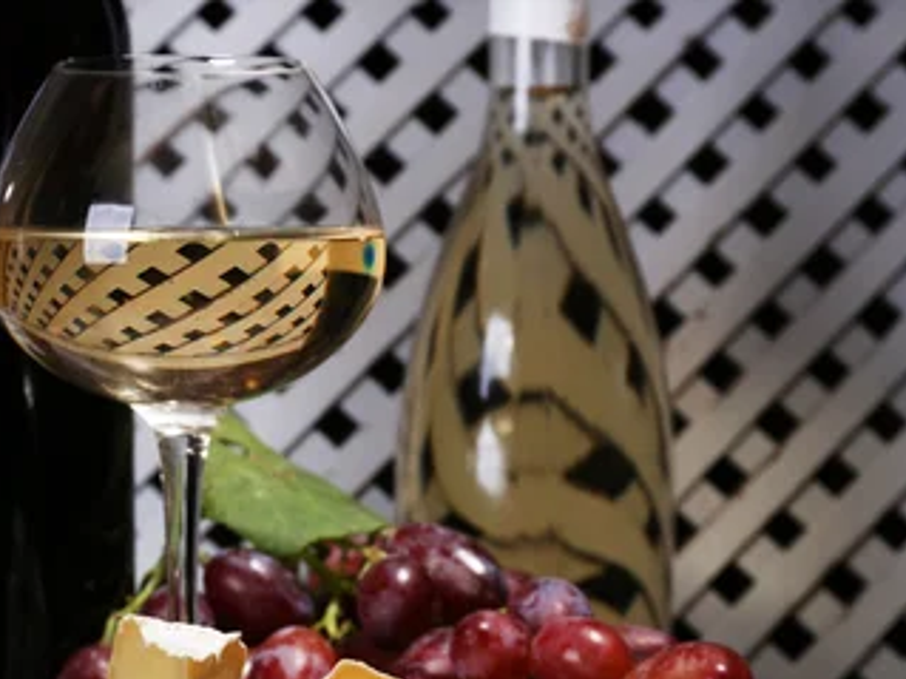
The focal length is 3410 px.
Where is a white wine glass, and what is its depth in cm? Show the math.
Pixel: (180, 245)
Endpoints: (180, 58), (180, 620)
Span in the image = 620 - 58 = 562 px
Real span ≈ 14.4 cm
Depth = focal length · real span / span in the image = 3410 · 14.4 / 562 = 87.4 cm
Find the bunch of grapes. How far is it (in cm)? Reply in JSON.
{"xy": [501, 677], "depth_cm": 91.8}
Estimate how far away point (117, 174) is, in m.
0.863
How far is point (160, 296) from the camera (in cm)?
85.7
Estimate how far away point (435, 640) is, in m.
0.938
